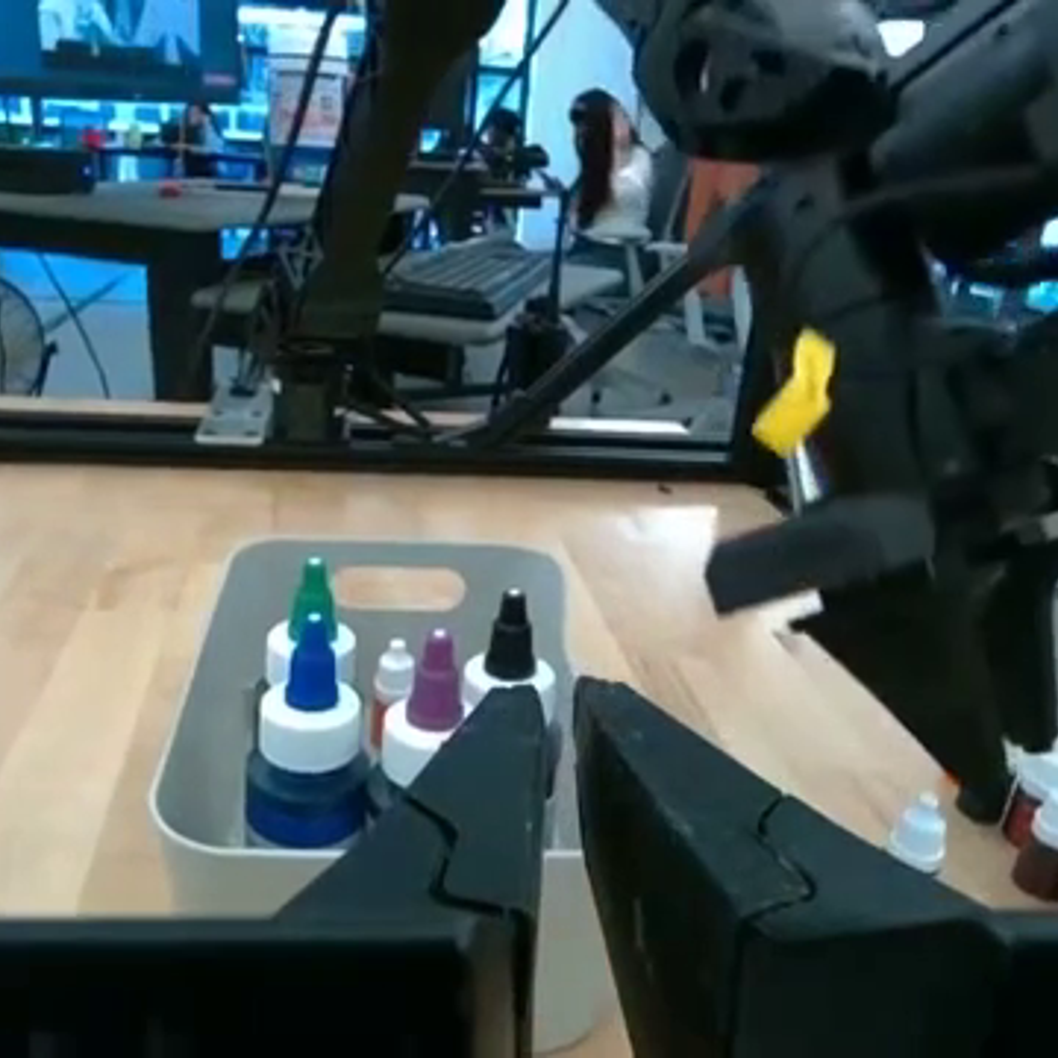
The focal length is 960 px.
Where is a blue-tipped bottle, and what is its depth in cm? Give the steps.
Location: (307, 774)
Opposite edges: (260, 731), (362, 731)
Size in the image = 362 - 260 = 102 px
Real size ≈ 2.8 cm
Distance = focal length · real size / size in the image = 960 · 2.8 / 102 = 26.4 cm
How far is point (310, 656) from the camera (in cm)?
25.9
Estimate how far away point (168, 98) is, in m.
1.306
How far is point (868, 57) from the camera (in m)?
0.288
